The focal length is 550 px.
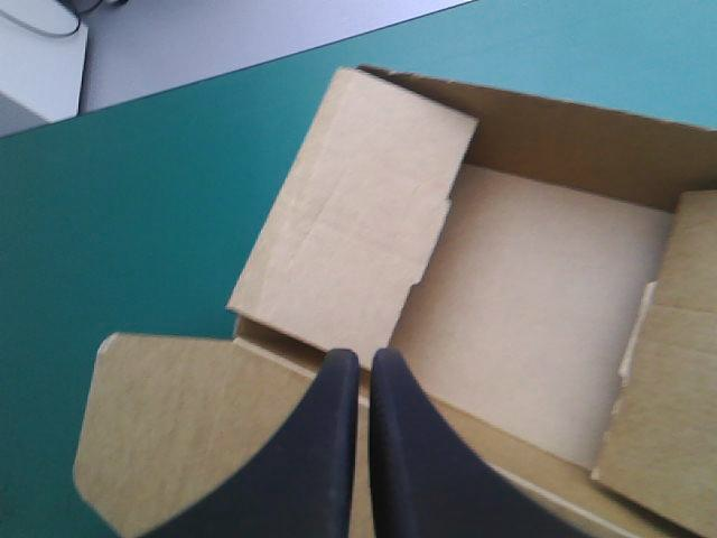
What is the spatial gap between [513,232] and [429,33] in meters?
0.20

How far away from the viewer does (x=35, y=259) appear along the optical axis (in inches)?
21.31

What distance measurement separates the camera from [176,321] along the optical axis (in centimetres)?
46.4

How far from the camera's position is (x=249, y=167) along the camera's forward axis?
0.49 meters

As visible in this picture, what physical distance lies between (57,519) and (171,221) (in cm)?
25.5

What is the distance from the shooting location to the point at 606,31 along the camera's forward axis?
42.5cm

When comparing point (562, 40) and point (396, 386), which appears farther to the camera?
point (562, 40)

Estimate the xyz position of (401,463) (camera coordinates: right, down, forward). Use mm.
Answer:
(6, 30, 77)

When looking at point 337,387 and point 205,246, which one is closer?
point 337,387

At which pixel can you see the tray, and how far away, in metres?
(538, 303), 0.363 metres

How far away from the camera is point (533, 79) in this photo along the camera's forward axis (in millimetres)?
432

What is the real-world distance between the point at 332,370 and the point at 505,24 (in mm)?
425

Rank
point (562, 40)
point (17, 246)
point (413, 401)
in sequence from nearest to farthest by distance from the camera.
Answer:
point (413, 401) < point (562, 40) < point (17, 246)

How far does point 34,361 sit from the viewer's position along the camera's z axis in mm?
502

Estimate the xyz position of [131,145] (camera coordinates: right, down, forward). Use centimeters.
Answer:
(-22.1, -9.6, 54.7)

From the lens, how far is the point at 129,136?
1.810ft

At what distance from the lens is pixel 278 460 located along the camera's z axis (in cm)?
7.6

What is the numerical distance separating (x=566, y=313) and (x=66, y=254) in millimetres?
446
